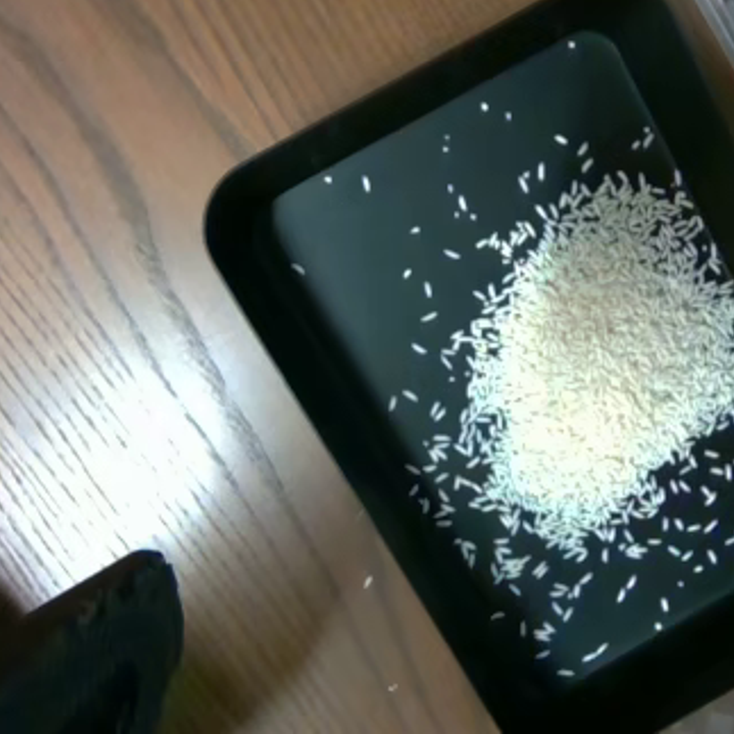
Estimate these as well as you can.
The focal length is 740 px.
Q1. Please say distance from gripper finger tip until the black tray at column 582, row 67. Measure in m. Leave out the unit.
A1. 0.251

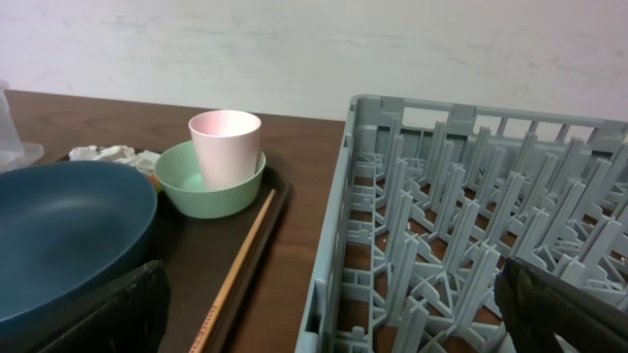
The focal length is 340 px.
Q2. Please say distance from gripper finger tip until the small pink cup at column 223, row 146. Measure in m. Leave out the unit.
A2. 0.269

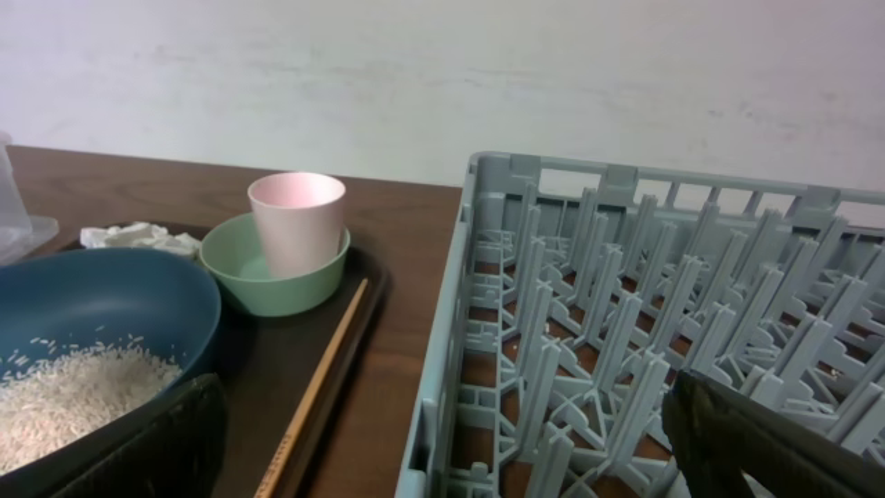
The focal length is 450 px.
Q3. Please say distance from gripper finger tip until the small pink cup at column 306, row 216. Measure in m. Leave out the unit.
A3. 0.267

